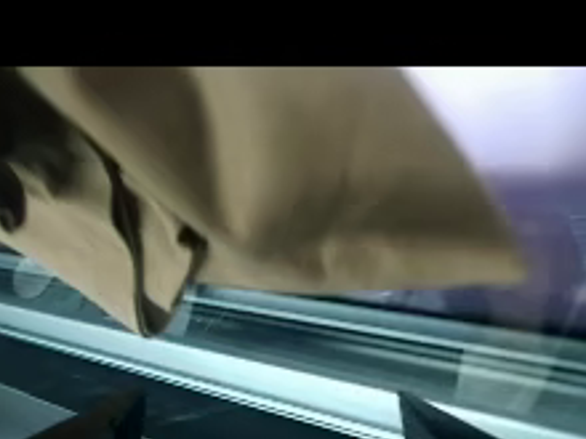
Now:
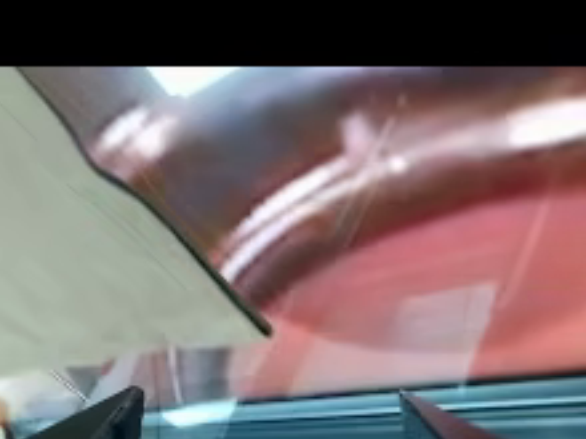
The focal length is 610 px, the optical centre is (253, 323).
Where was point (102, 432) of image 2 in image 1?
on the gripper
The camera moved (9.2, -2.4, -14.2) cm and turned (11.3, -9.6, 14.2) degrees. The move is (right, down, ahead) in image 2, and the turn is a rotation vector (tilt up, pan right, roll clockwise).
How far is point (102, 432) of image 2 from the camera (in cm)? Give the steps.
Same point in image 1: it moves with the camera, so can't triangulate
Depth ≈ 13.5 cm
